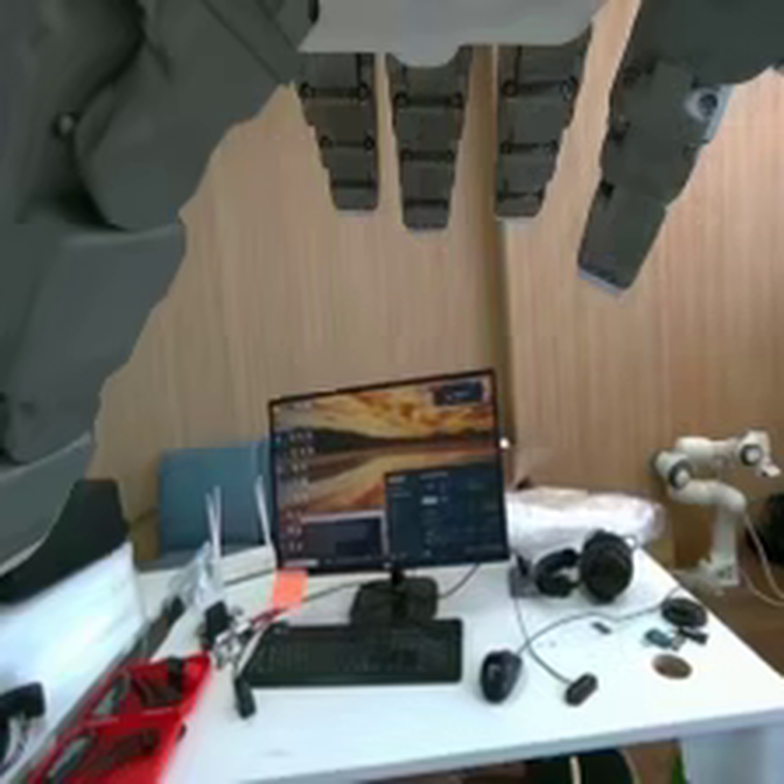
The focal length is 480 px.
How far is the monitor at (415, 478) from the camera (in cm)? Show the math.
Real span: about 53.1 cm
Opposite edges: (274, 490), (501, 472)
Apparent span = sqrt((501 - 274)^2 + (490 - 472)^2) = 228 px
Depth = focal length * real span / apparent span = 480 * 53.1 / 228 = 111.8 cm
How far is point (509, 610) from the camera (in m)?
1.042
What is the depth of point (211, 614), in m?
1.104
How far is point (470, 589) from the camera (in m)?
1.144
